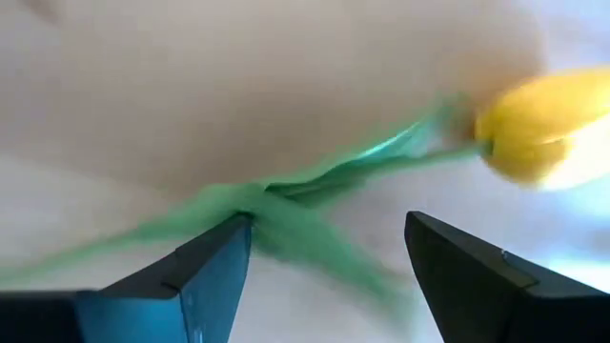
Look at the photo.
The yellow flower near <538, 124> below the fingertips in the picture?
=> No.
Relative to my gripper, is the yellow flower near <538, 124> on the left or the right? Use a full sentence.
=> Measured against the claw, the yellow flower near <538, 124> lies right.
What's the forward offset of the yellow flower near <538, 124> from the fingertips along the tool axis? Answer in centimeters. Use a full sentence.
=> Moving straight along its axis, the tool tip reaches the level of the yellow flower near <538, 124> after 1.2 cm.
